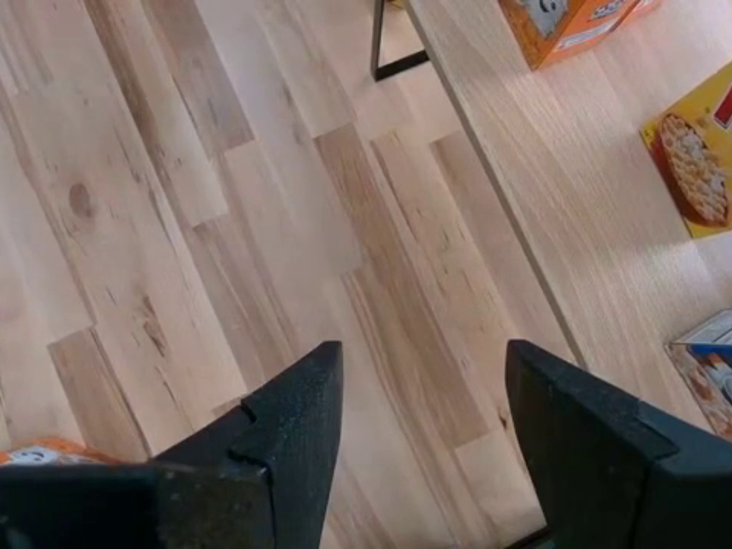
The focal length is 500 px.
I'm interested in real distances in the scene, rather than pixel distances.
As the crow flies, the spot at (293, 517) to the spot at (581, 458) is 0.043 meters.
As the crow flies, the spot at (165, 58) to the spot at (436, 511) is 0.446 meters.
Comparing the spot at (565, 77) with the spot at (436, 511), the nearer to the camera is the spot at (565, 77).
Of the spot at (401, 98) and the spot at (293, 517), the one sitting further away is the spot at (401, 98).
Seen from the camera, the spot at (581, 458) lies at a depth of 0.071 meters.
The distance from the camera to the spot at (165, 58) is 0.434 meters.
The spot at (314, 321) appears at a camera distance of 0.412 meters.
The real-world distance between the spot at (565, 77) and the spot at (401, 98) is approximately 0.177 meters.
